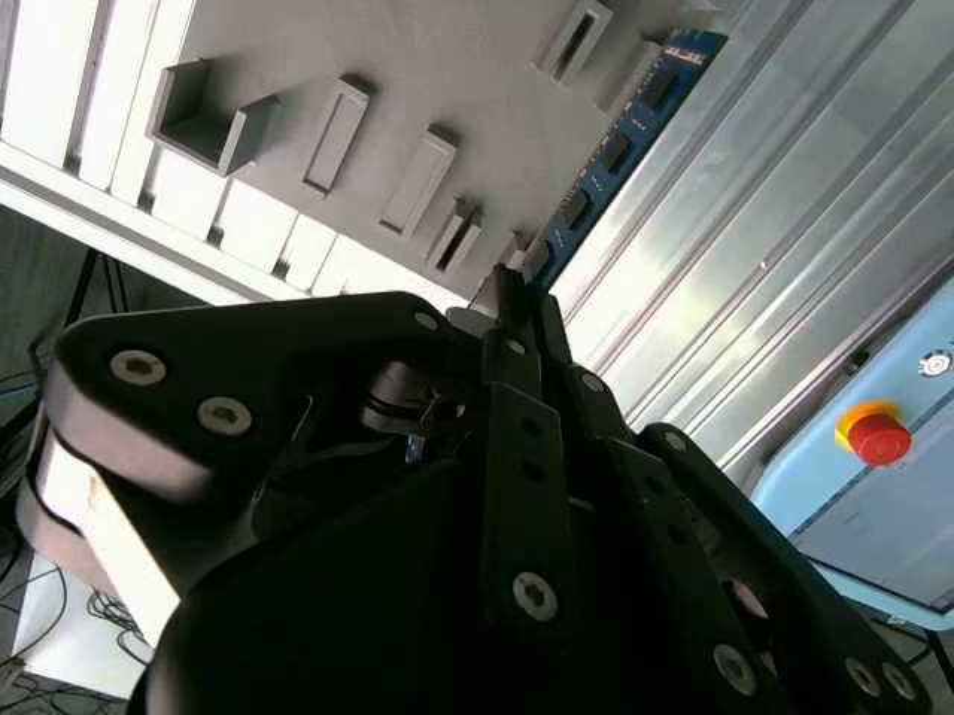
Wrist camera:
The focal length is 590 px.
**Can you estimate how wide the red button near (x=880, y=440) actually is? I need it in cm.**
Looks like 3.0 centimetres.

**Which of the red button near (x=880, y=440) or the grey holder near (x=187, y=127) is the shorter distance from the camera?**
The closer one is the grey holder.

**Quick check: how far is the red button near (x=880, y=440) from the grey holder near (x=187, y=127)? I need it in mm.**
They're about 398 millimetres apart.

